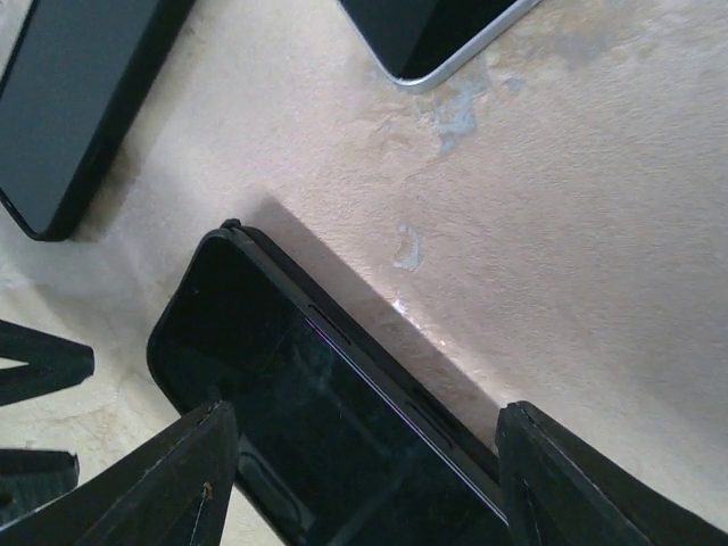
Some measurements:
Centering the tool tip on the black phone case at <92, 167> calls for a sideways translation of 12 cm left.
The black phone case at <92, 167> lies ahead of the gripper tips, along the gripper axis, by 12 cm.
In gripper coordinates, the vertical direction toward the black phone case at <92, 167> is up.
